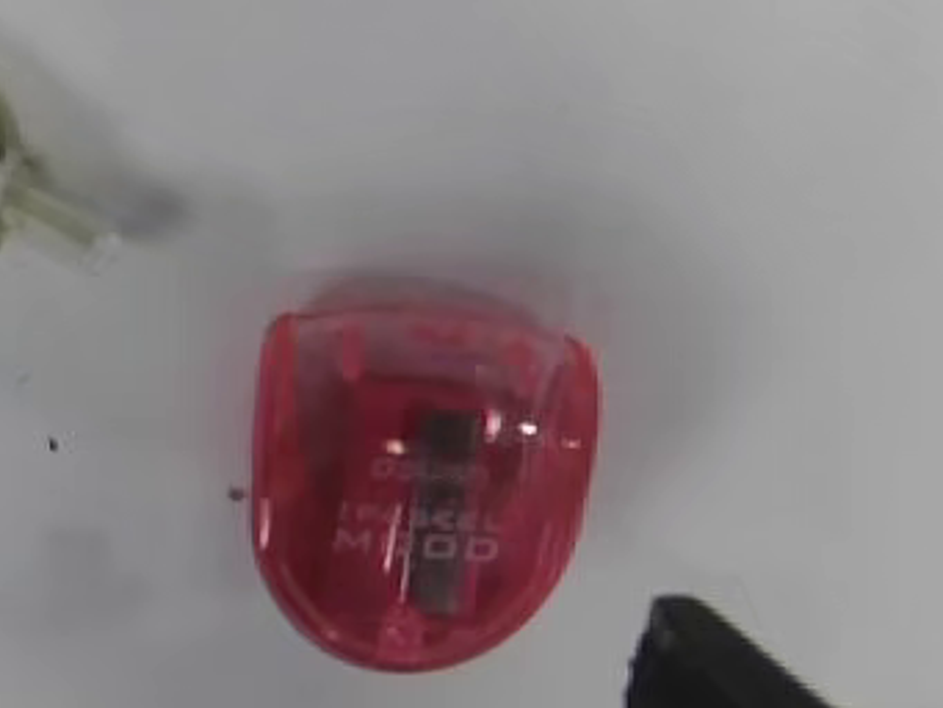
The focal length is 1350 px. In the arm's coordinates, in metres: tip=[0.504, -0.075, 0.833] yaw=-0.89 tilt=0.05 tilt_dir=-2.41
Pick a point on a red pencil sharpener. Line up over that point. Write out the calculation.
Red pencil sharpener: at (427, 468)
Spot straight below the gripper: (286, 488)
Gap right in the image ≈ 0.015 m
Gap up in the image ≈ 0.002 m
Image right, in the arm's axes = (cos(yaw), sin(yaw)) = (cos(-0.89), sin(-0.89)) = (0.629, -0.777)
Image up, in the arm's axes = (-sin(yaw), cos(yaw)) = (0.777, 0.629)
Move = gap right × image right + gap up × image up = 0.015 × (0.629, -0.777) + 0.002 × (0.777, 0.629) = (0.011, -0.010) m
Goal = tip + move = (0.504, -0.075) + (0.011, -0.010) = (0.515, -0.085) m
Distance to move = √(0.011² + (-0.010)²) = 0.015 m
Lined up before moving (within 0.02 m)? 0.015 < 0.02, so yes
